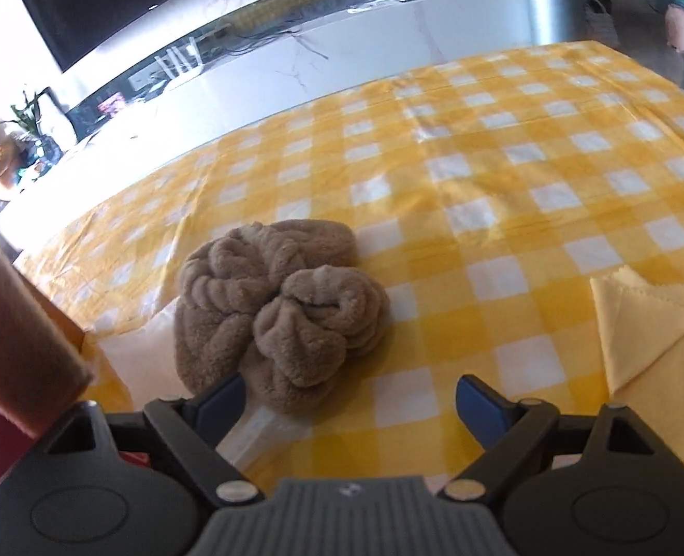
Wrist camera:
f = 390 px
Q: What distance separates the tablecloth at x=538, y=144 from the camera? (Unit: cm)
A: 26.6 centimeters
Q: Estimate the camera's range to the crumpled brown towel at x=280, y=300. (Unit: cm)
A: 18.0 centimeters
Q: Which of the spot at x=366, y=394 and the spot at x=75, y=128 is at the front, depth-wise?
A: the spot at x=366, y=394
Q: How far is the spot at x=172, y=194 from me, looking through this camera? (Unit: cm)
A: 41.1 centimeters
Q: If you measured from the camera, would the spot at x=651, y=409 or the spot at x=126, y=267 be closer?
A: the spot at x=651, y=409
